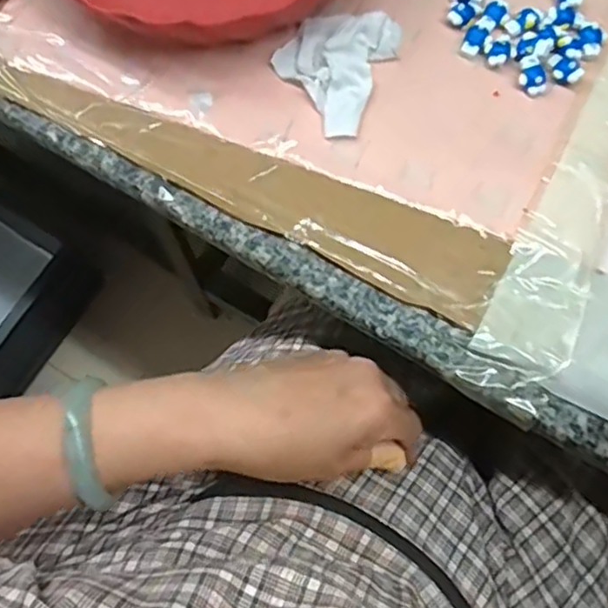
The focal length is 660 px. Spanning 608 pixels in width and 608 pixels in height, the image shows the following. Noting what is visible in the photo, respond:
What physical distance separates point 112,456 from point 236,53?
249 mm

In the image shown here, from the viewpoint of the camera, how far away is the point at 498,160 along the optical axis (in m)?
0.384

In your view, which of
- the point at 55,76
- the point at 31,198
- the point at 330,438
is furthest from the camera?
the point at 31,198

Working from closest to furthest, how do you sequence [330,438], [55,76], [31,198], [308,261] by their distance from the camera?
[330,438] → [308,261] → [55,76] → [31,198]

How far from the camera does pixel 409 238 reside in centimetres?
37.0

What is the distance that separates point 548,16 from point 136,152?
260mm

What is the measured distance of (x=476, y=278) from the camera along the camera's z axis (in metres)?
0.361

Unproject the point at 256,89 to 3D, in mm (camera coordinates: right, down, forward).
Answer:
(-29, -129, 402)

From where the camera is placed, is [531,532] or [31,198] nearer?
[531,532]

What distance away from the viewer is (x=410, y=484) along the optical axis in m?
0.402

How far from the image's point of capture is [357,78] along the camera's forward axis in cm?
39.3

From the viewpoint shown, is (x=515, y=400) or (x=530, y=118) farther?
(x=530, y=118)

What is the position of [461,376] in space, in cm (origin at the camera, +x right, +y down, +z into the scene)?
(8.3, 3.8, 35.0)

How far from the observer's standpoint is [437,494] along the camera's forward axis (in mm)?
403

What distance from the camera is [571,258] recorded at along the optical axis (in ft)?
1.177

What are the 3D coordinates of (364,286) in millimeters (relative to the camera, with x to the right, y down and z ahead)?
(34, -10, 367)

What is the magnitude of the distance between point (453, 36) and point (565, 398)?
228 millimetres

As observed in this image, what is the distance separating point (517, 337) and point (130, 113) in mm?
258

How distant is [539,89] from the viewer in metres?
0.394

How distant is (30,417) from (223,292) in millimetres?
724

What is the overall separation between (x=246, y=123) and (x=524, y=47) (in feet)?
0.558

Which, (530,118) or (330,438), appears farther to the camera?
(530,118)

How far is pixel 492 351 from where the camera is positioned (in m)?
0.347
